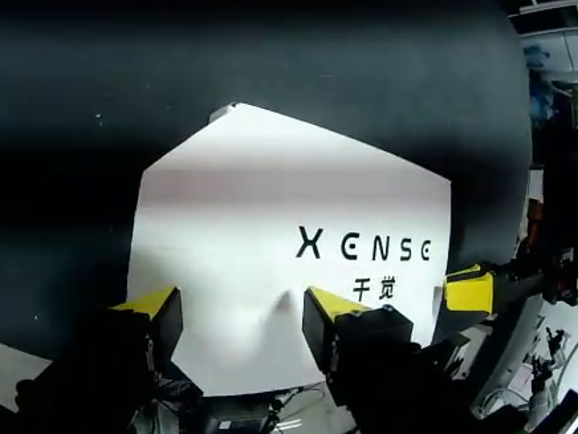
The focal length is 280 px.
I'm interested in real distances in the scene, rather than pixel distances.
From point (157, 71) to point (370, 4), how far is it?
195mm

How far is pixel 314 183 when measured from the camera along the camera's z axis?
14.9 centimetres

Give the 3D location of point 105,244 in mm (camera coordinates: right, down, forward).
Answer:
(-108, 19, 140)

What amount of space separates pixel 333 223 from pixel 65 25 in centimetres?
20.5

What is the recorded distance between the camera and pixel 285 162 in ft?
0.456

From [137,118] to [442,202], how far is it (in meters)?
0.233

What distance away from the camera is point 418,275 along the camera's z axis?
0.683 feet

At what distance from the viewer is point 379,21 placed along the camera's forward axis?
198mm

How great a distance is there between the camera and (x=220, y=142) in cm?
12.2

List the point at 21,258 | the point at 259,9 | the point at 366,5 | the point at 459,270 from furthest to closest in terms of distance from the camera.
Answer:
the point at 459,270 > the point at 366,5 > the point at 259,9 > the point at 21,258

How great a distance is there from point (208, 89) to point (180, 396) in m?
1.106

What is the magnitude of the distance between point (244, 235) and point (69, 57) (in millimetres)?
147

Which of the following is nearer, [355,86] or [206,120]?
[206,120]

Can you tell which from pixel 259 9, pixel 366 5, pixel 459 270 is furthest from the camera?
pixel 459 270

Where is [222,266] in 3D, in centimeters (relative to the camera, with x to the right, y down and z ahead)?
(-2.9, 2.2, 12.1)

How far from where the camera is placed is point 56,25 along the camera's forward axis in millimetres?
94

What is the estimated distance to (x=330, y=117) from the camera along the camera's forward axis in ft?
0.627

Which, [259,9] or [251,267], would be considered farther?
[259,9]

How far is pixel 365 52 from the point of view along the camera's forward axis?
196 mm

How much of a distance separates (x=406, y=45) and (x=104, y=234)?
0.967 feet

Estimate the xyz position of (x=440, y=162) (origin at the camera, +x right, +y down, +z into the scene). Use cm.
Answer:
(16.3, -5.2, 26.2)

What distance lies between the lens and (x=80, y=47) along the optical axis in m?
0.107
